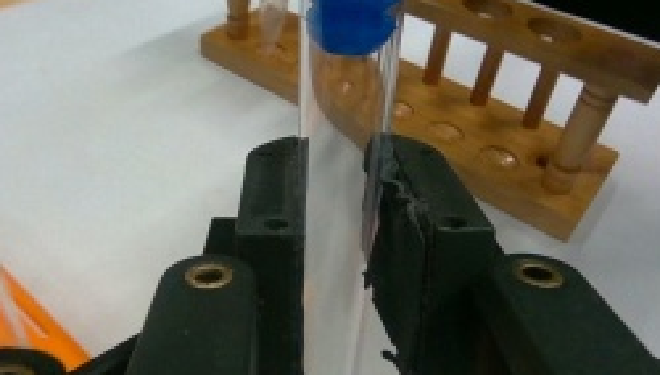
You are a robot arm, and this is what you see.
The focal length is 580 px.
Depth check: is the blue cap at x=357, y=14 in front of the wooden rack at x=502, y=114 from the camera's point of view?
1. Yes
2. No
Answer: 1
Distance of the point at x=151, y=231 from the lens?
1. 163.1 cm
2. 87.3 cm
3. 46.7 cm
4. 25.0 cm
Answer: 4
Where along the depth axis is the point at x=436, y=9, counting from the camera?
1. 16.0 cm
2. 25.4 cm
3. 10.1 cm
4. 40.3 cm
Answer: 2
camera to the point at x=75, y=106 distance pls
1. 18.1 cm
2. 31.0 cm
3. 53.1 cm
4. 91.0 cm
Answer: 2
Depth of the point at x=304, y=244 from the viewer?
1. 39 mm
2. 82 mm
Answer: 2
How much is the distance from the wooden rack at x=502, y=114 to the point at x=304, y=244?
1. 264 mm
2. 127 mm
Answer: 1
